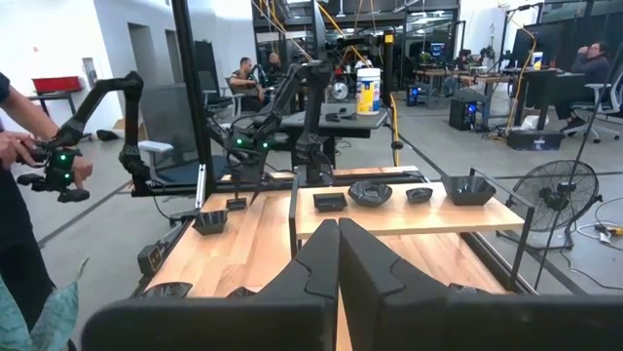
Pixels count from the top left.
Could you estimate how far the spot at pixel (318, 112) is from the camera? Measure in m. Format: JSON -> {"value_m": 1.0}
Need the farther of the spot at pixel (358, 199) and the spot at pixel (562, 69) from the camera. Format: JSON -> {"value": "spot at pixel (562, 69)"}
Distance, the spot at pixel (466, 148) to the spot at pixel (126, 152)? Measure in m. Format: JSON -> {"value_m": 3.9}
What's the depth of the spot at pixel (561, 62) in this frame? Measure in m. Format: JSON -> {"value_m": 3.6}
